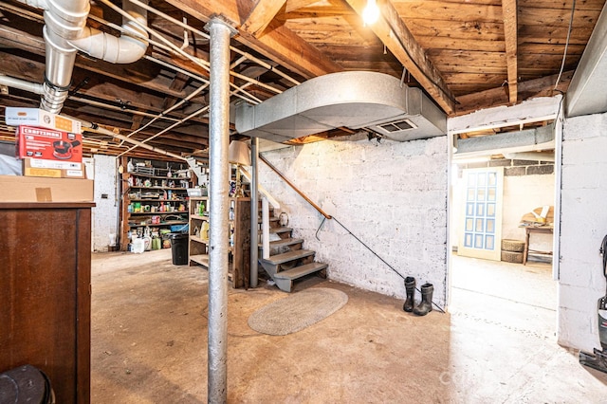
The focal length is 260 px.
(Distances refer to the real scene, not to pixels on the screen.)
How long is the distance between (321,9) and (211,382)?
2.34 metres

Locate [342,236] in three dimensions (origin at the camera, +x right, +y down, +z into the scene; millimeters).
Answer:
(598, 526, 3953)

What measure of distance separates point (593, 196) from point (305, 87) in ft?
8.61

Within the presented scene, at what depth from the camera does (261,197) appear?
4441mm

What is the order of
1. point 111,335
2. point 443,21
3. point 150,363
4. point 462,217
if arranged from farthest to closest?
point 462,217, point 111,335, point 150,363, point 443,21

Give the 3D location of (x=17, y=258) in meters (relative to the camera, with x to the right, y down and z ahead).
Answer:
(-1.17, 0.23, 1.06)

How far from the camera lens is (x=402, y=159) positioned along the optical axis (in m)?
3.35

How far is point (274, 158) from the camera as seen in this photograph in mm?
5043

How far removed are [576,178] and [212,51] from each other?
3103 mm

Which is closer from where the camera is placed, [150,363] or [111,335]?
[150,363]

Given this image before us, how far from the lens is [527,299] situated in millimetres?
3443

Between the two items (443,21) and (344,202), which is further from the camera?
(344,202)

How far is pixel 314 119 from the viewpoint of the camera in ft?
7.97

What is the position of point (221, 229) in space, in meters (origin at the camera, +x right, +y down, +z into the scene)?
(-0.48, 0.16, 1.52)

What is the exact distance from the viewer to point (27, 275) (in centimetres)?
108

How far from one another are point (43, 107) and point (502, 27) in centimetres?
404

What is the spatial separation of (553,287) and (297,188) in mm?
4171

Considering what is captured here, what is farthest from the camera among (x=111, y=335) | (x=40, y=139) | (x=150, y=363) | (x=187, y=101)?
(x=187, y=101)

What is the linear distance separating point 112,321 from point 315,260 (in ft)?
8.89

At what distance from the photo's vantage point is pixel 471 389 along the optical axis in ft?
5.82

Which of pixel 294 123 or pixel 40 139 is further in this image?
pixel 294 123

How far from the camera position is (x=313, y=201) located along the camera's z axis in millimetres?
4336

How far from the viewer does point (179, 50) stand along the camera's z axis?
5.83ft
